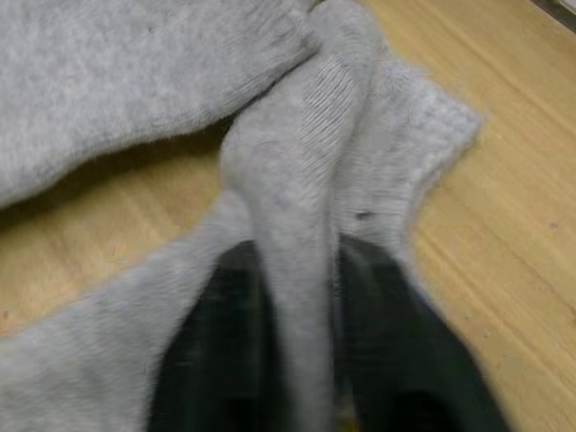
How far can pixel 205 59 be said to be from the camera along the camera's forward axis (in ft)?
0.415

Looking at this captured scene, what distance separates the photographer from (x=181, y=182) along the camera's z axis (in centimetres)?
12.1

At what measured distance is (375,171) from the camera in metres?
0.119

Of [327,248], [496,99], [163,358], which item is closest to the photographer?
[163,358]

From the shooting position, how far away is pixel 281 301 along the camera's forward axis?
3.55 inches

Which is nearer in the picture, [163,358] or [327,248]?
[163,358]

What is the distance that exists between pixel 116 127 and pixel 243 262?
5.5cm

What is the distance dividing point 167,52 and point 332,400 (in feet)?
0.325

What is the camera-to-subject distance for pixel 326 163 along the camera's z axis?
0.104 m

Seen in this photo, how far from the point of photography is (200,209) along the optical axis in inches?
4.69

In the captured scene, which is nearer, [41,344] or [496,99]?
[41,344]

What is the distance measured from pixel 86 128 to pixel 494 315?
114 mm

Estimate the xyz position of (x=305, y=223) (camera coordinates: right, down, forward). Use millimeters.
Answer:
(3, 2, 96)

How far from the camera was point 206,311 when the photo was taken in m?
0.075

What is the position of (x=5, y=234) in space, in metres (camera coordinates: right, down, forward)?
(-0.071, 0.005, 0.111)

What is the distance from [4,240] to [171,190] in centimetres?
4.3

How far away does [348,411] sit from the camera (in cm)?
8.4
